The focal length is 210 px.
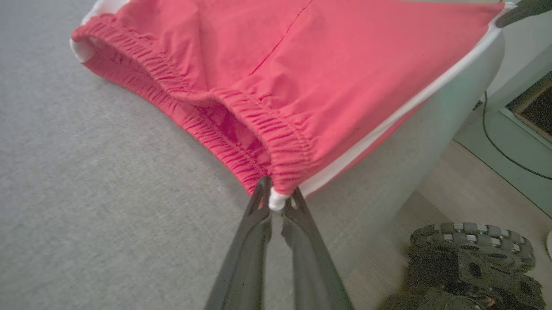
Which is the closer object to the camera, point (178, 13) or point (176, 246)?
point (176, 246)

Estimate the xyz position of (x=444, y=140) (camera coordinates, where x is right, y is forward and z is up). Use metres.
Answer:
(0.191, 0.235, 0.028)

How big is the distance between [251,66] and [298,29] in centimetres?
6.0

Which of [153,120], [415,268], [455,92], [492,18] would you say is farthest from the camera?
[415,268]

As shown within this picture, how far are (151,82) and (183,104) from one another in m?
0.032

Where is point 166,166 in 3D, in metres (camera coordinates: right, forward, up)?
(-0.072, 0.136, -0.001)

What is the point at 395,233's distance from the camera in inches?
20.16

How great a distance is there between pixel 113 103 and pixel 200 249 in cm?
12.0

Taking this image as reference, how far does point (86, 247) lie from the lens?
4.31 inches

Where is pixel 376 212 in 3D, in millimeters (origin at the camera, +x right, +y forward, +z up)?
(84, 176, -41)

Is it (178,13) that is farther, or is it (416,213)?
(416,213)

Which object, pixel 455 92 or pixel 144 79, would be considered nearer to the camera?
pixel 144 79

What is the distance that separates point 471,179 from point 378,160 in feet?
2.191

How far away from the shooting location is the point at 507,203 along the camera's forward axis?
0.612 meters

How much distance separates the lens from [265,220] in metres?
0.078

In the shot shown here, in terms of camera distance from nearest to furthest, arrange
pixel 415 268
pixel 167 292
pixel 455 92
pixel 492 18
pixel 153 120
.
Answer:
pixel 167 292
pixel 153 120
pixel 492 18
pixel 455 92
pixel 415 268

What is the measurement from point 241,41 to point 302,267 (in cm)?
17.4

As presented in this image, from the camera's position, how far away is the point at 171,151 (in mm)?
141

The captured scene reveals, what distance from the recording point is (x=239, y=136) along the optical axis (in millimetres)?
143

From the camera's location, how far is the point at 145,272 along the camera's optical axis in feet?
0.370

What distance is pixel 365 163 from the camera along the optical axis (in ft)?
0.590

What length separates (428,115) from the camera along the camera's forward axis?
0.746 ft
